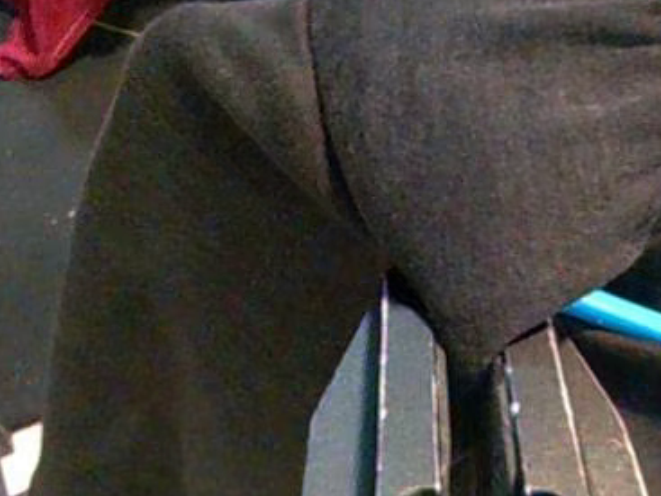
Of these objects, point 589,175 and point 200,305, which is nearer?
point 589,175

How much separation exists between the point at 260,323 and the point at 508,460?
2.54 inches

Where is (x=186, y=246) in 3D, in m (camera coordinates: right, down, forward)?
(-0.024, -0.001, 0.125)

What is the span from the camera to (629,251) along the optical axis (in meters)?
0.085

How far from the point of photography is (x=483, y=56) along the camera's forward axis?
8.9 cm

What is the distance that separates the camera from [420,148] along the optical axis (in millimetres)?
87

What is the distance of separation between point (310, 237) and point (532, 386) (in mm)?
47

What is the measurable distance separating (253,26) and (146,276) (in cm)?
5.1

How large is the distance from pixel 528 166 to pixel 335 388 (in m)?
0.033

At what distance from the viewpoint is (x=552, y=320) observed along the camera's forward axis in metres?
0.084

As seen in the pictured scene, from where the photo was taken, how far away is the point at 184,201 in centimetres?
12.0

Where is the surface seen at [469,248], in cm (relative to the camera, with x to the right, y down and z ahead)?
(1.6, 0.0, 8.2)

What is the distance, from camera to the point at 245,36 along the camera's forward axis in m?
0.103

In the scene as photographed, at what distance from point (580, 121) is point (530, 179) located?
0.011 metres

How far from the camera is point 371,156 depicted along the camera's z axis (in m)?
0.090

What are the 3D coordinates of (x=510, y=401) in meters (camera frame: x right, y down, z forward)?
(0.018, 0.015, 0.074)

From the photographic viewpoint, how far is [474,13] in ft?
0.304

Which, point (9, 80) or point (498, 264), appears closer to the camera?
point (498, 264)

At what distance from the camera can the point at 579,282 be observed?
82 millimetres

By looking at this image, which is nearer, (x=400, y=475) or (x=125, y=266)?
(x=400, y=475)

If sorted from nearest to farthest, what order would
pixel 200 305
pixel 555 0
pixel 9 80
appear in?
pixel 555 0, pixel 200 305, pixel 9 80

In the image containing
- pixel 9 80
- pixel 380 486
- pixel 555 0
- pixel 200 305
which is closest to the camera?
pixel 380 486

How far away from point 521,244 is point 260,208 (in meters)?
0.046
